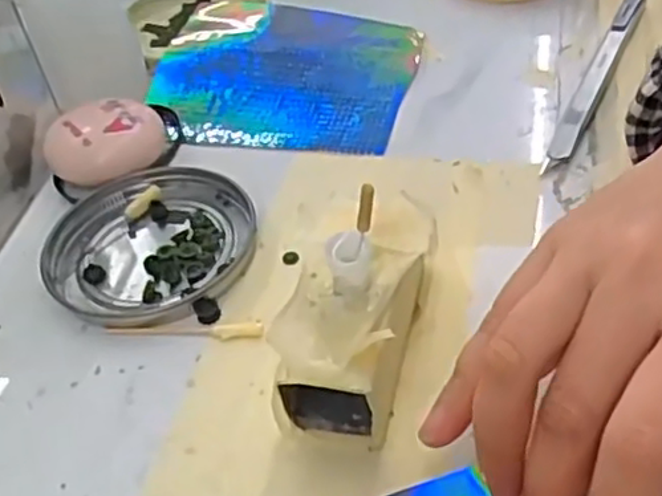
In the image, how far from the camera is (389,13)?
0.431 m

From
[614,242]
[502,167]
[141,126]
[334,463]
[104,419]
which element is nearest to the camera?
[614,242]

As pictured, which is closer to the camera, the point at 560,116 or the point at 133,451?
the point at 133,451

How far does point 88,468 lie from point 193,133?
165 millimetres

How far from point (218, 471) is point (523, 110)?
0.210 metres

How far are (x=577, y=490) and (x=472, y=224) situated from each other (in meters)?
0.135

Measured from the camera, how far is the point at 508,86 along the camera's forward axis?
0.377m

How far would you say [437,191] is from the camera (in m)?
0.328

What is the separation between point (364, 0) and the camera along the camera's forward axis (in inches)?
17.47

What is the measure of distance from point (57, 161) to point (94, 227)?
0.060m

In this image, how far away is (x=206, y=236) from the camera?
32.7 cm

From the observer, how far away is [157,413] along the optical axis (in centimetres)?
27.5

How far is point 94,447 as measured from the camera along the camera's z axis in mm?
270

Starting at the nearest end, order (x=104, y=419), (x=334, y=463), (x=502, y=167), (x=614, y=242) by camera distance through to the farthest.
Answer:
1. (x=614, y=242)
2. (x=334, y=463)
3. (x=104, y=419)
4. (x=502, y=167)

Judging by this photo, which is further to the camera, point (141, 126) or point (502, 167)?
point (141, 126)

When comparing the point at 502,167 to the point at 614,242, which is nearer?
the point at 614,242

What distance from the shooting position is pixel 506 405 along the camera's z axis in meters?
0.202

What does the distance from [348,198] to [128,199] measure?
0.108 meters

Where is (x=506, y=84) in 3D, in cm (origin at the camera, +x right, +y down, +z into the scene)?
(8.6, -8.1, 37.8)

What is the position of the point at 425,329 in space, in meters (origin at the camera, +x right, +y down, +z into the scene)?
(0.034, 0.029, 0.280)

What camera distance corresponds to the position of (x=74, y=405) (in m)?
0.283

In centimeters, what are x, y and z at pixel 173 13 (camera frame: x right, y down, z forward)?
(-8.6, -13.2, 45.9)

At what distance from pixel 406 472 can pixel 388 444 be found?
1.2 centimetres
